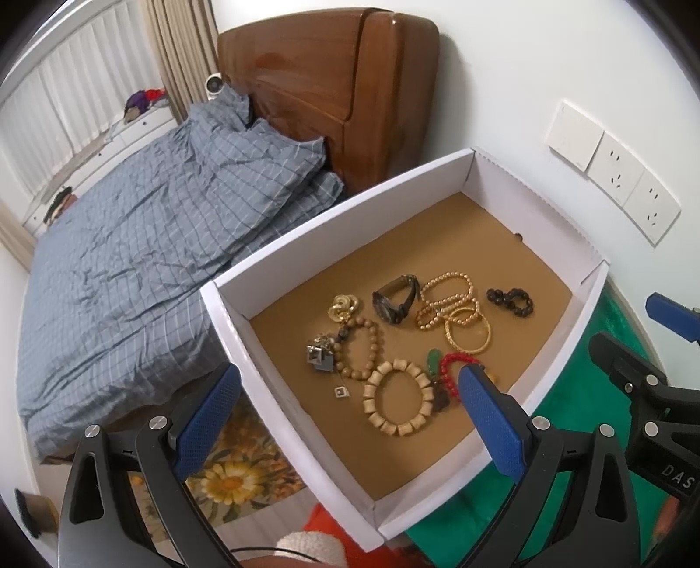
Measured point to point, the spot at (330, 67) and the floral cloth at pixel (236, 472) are 140.7 cm apart.
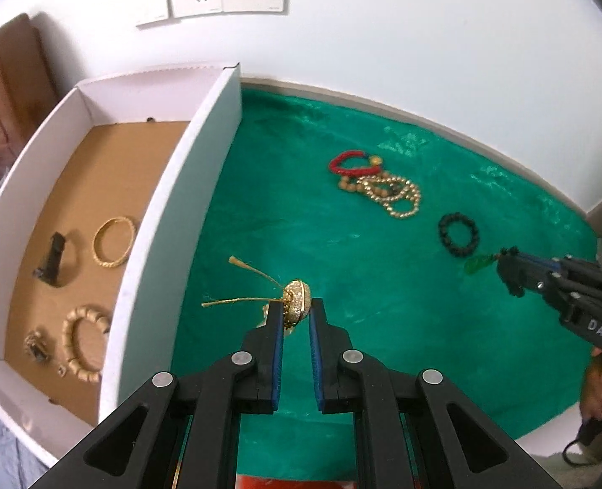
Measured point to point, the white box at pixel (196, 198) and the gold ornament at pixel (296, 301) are 17.3 cm apart.
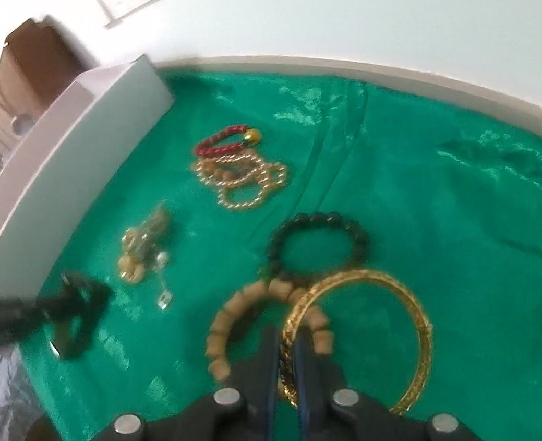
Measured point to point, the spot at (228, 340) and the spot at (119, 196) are 26.8 cm apart.
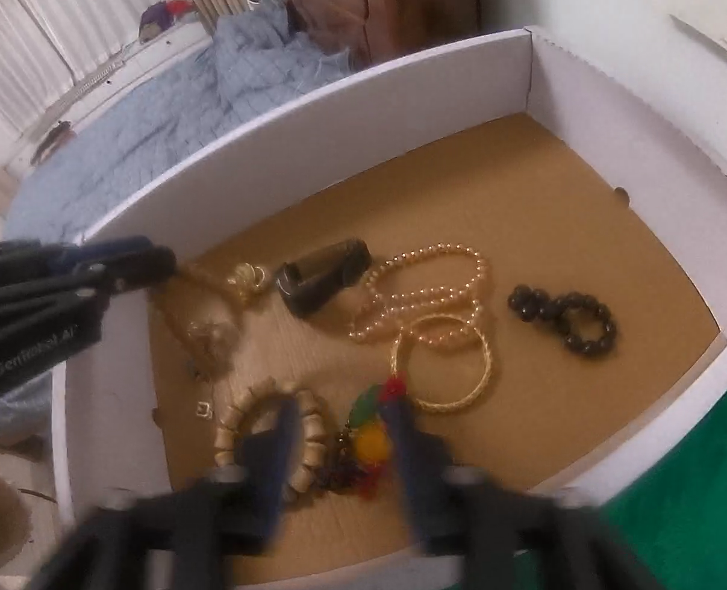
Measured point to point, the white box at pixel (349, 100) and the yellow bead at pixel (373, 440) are 25.3 cm apart.
